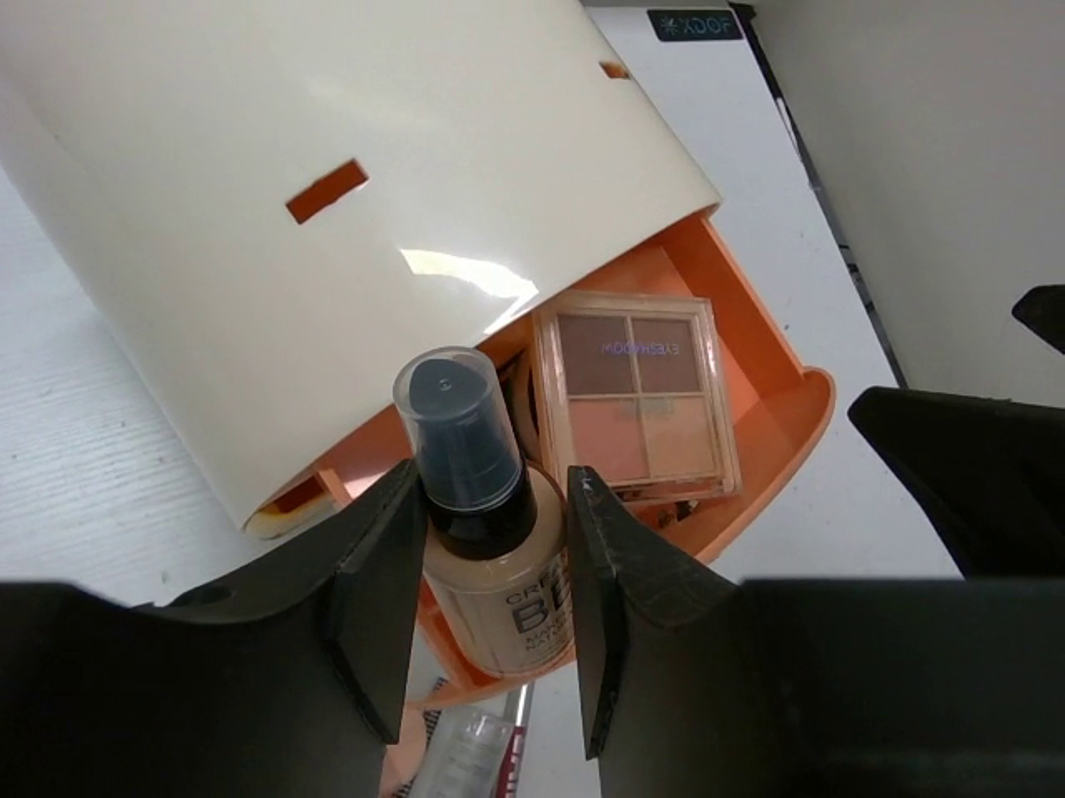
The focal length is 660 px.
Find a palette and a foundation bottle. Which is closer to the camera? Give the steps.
Palette: at (636, 398), depth ≈ 20.7 cm
Foundation bottle: at (501, 600), depth ≈ 13.1 cm
Compare the depths: 13.1 < 20.7
Closer to the camera: foundation bottle
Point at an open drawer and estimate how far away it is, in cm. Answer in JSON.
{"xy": [782, 436], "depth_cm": 23.6}
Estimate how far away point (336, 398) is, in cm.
17.5
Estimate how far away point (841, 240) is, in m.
0.654
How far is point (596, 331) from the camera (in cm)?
20.6
